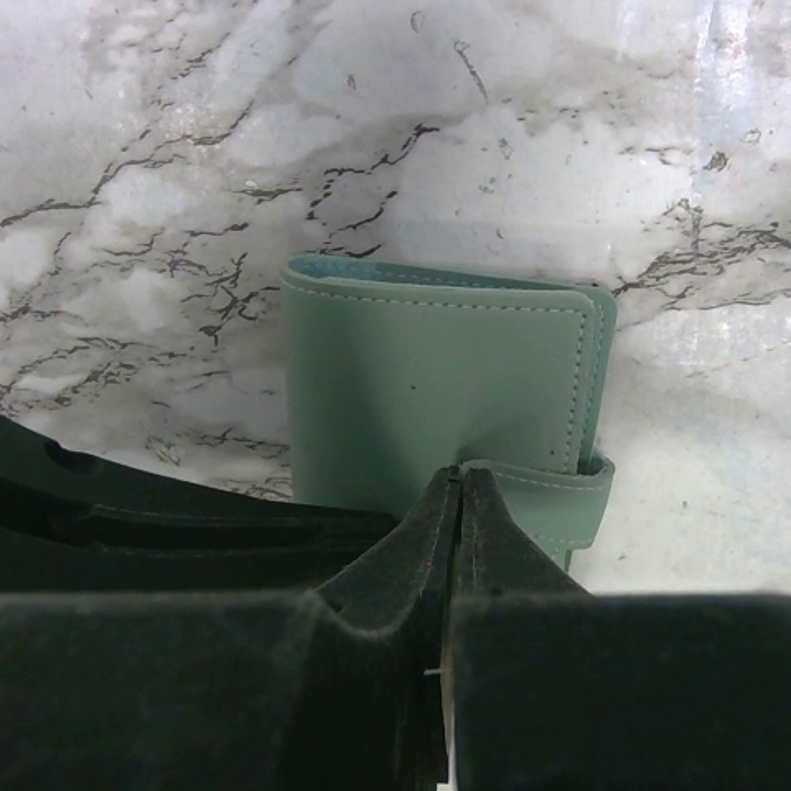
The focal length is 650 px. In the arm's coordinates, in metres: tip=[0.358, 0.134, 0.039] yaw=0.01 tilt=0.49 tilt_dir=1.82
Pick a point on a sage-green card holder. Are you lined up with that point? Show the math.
Sage-green card holder: at (425, 369)
Where the gripper would land: (485, 436)
Error right in the image ≈ -0.009 m
Error up in the image ≈ 0.026 m
Image right, in the arm's axes = (cos(yaw), sin(yaw)) = (cos(0.01), sin(0.01)) = (1.000, 0.010)
Image up, in the arm's axes = (-sin(yaw), cos(yaw)) = (-0.010, 1.000)
Move = error right × image right + error up × image up = -0.009 × (1.000, 0.010) + 0.026 × (-0.010, 1.000) = (-0.009, 0.026) m
Goal = tip + move = (0.358, 0.134) + (-0.009, 0.026) = (0.349, 0.160) m
Distance to move = √((-0.009)² + 0.026²) = 0.028 m
Lined up (within 0.02 m)? 0.028 ≥ 0.02, so no
